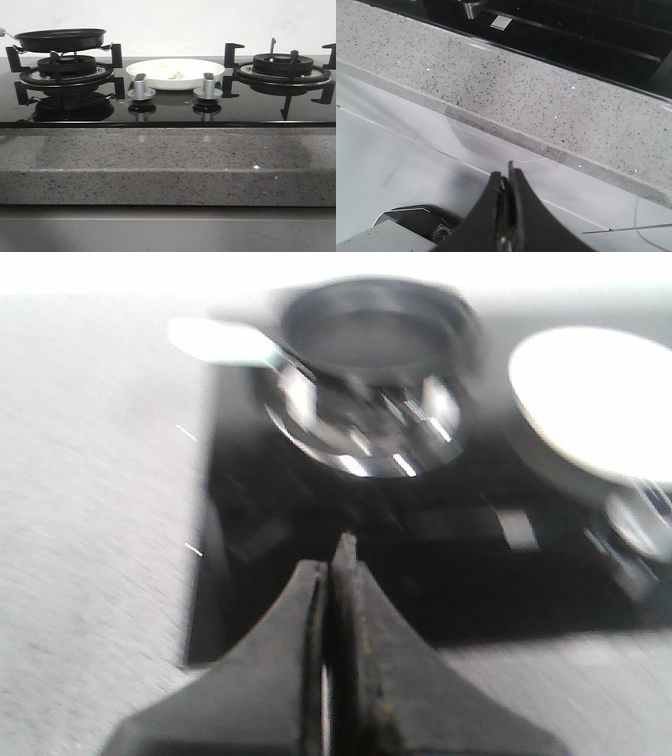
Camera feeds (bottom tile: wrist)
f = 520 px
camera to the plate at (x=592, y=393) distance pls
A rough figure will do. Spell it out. forty-nine centimetres
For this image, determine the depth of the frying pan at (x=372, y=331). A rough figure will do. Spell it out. forty-five centimetres
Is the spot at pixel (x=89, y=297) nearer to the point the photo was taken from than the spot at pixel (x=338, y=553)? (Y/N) N
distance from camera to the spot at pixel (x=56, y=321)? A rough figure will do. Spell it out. fifty-nine centimetres
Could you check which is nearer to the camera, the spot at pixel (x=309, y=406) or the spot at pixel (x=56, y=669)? the spot at pixel (x=56, y=669)
